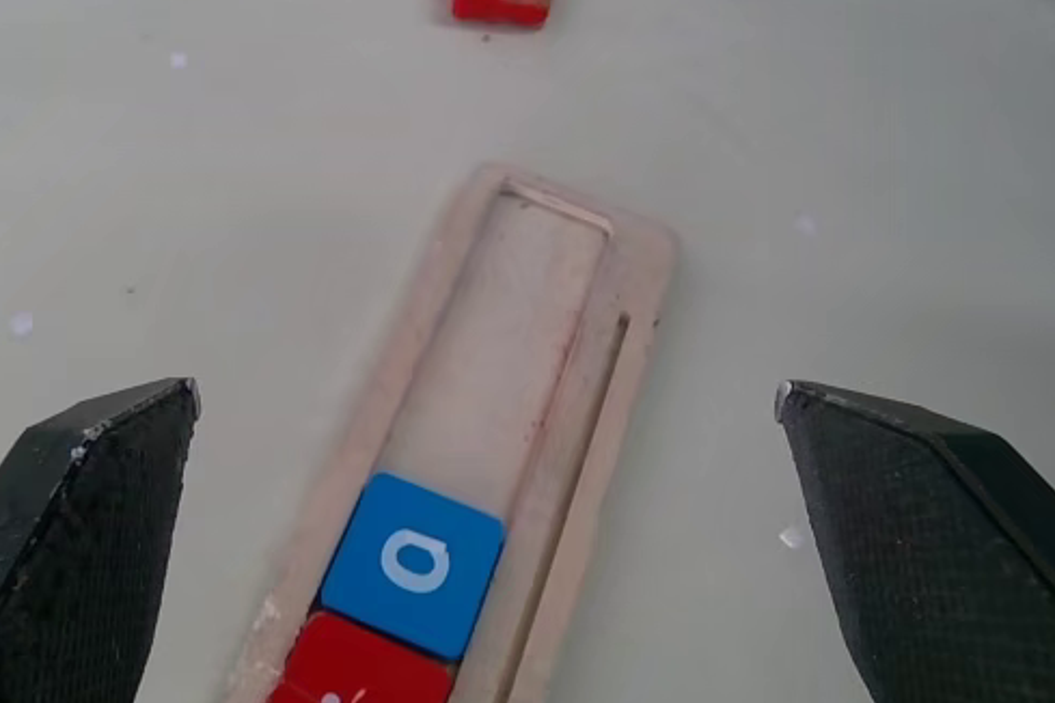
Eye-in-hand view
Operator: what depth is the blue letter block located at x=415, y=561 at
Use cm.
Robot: Depth: 17.8cm.
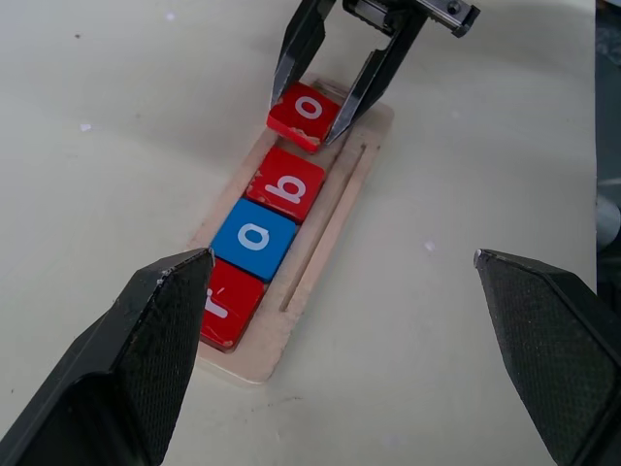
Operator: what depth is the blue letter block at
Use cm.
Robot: Depth: 17.7cm.
